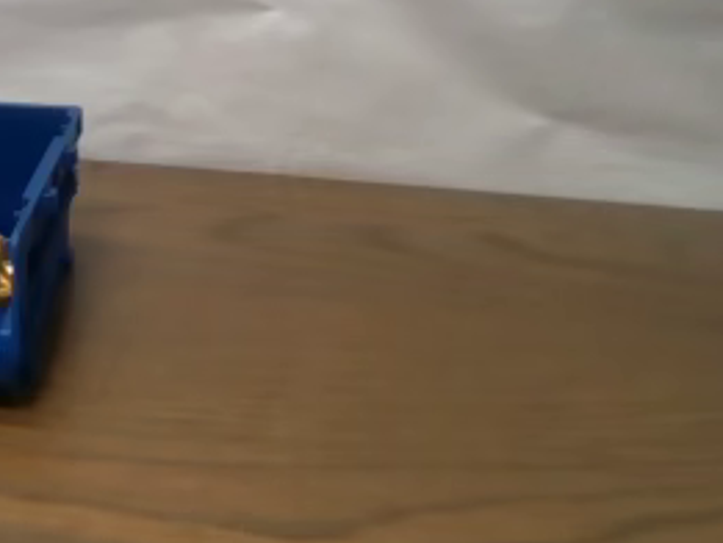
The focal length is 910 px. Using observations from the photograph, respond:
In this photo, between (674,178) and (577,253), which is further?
(674,178)

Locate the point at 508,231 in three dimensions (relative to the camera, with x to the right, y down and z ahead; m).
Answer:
(0.086, -0.025, 0.597)

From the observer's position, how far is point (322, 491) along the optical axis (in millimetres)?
359

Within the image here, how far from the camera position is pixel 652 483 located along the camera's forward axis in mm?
403

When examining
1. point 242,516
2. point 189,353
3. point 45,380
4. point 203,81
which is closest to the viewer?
point 242,516

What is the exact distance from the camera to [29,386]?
1.242 feet

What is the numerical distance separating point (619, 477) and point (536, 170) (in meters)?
0.28

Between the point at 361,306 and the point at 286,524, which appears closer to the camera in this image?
the point at 286,524

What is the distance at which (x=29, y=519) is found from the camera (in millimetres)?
313

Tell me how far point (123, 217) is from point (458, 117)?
22.5cm

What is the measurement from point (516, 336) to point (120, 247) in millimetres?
217

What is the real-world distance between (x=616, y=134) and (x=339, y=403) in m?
0.31

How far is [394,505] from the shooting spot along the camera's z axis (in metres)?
0.36

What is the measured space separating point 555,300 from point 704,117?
7.48 inches

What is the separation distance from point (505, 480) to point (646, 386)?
11.5 centimetres

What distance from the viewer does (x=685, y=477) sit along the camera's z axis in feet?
1.35

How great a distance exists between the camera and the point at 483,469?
39.0 centimetres

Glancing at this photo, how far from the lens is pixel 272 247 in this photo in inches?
20.78

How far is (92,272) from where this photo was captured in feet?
1.55

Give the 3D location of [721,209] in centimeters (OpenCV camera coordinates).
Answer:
(23.3, -4.1, 67.1)

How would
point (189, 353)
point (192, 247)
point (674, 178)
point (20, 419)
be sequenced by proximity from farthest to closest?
point (674, 178) > point (192, 247) > point (189, 353) > point (20, 419)

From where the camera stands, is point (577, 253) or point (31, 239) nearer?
point (31, 239)

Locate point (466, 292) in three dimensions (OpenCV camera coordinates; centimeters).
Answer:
(5.4, 1.2, 52.1)
